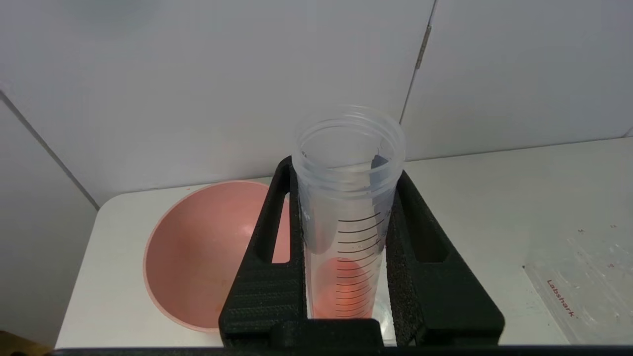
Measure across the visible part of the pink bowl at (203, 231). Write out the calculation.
Real size ~ 13.6 cm
Opposite edges: (170, 318), (220, 183)
Size in the image = sqrt((220 - 170)**2 + (318 - 183)**2) = 144 px
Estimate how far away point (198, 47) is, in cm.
28.7
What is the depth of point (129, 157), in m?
0.372
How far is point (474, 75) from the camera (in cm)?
37.0
